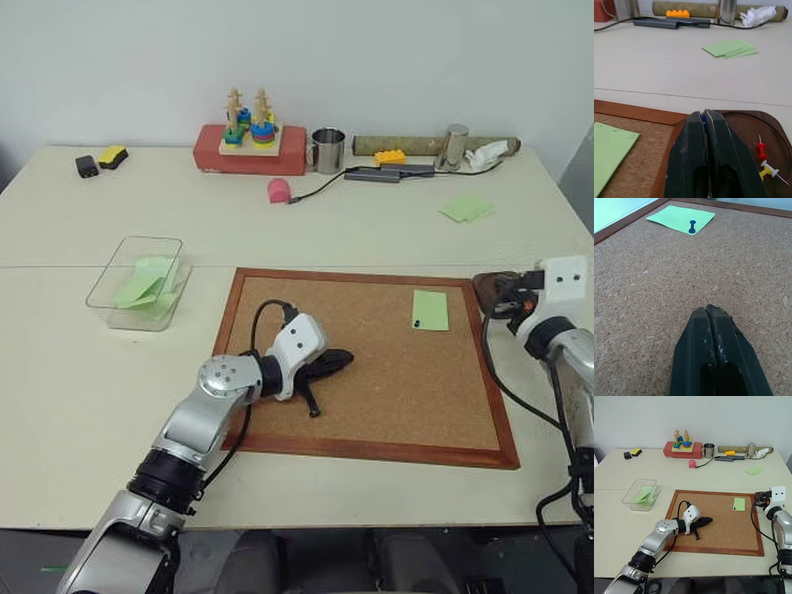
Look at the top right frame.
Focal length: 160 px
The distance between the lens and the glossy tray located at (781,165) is 142 mm.
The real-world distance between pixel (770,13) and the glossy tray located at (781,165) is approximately 472 mm.
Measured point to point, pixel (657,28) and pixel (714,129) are 456 mm apart.
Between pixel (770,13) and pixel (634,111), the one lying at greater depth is pixel (770,13).
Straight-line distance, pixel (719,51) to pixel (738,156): 306 mm.
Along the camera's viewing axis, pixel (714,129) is 73 mm out.
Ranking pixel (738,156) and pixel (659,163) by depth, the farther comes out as pixel (659,163).
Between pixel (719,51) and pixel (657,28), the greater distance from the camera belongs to pixel (657,28).
